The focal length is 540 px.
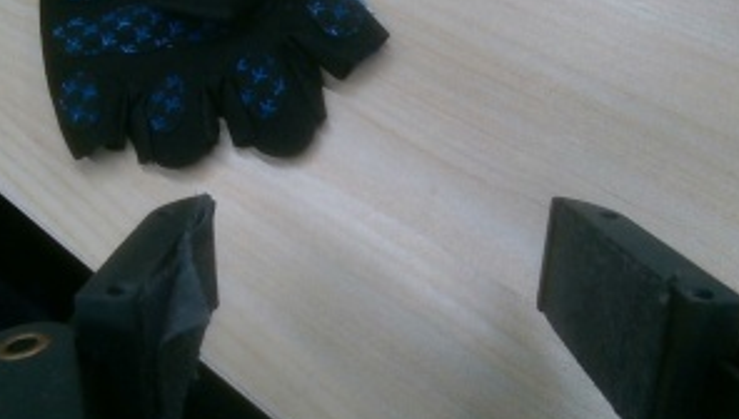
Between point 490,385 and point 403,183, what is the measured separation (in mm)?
50

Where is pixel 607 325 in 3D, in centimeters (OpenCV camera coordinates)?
(3.2, 1.6, 7.7)

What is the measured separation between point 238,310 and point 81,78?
78 millimetres

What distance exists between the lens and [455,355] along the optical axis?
119 mm

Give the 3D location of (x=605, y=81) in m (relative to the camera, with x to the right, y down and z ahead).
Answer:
(0.062, -0.034, 0.146)

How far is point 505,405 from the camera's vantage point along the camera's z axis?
114 mm

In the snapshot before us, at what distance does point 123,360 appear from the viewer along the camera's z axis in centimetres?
6.3

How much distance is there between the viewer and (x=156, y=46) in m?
0.146

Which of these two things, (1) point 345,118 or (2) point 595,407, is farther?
(1) point 345,118

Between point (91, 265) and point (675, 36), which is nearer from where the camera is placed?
point (91, 265)

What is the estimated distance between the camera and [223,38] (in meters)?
0.146

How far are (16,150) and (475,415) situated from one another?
0.452ft

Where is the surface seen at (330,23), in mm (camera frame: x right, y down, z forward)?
(-10, -49, 142)

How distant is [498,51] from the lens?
0.152 meters

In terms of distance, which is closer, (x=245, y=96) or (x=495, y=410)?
(x=495, y=410)

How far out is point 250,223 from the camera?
13.3 centimetres

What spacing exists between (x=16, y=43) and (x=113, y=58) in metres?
0.045

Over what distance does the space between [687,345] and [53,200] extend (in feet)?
0.464

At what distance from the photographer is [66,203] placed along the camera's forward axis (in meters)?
0.137

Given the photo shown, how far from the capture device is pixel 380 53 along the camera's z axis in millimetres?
153

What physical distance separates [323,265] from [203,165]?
0.043 metres
